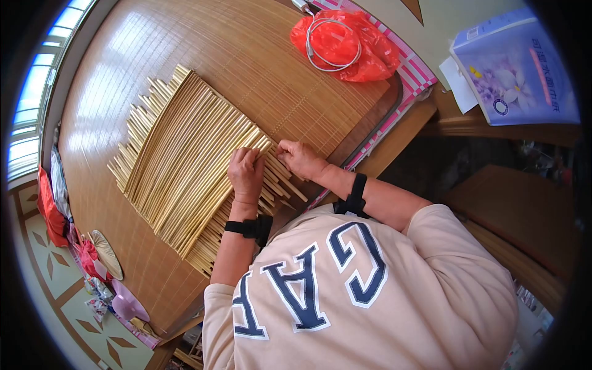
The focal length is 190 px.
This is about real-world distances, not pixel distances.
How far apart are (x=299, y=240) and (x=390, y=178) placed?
132.0 cm

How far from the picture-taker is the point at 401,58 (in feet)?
1.132

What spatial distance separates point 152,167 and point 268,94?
15.80 inches

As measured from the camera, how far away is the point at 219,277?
28.8 centimetres

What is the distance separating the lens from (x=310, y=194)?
1.513 ft

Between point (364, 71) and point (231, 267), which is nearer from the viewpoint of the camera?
point (231, 267)

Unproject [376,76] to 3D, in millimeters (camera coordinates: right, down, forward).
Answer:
(177, -239, 349)

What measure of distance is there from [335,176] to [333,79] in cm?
24.3

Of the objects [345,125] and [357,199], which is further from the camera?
[345,125]

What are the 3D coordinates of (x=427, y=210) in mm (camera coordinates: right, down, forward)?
(221, 47, 263)

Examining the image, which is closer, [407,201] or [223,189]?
[407,201]

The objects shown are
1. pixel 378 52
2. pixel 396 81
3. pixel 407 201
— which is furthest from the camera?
pixel 396 81

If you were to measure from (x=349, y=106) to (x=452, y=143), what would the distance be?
46.86 inches

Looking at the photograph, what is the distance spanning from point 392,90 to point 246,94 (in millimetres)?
365

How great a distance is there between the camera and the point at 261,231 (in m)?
0.388

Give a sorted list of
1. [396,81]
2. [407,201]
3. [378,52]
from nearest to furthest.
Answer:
[407,201], [378,52], [396,81]

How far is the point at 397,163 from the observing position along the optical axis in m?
1.278

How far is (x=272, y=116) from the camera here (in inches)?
16.75

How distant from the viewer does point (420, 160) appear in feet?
3.978

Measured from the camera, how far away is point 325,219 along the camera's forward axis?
1.014ft

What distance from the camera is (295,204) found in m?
0.463

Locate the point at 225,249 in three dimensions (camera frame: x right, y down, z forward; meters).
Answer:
(-0.135, 0.124, 0.321)

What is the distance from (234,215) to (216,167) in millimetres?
151
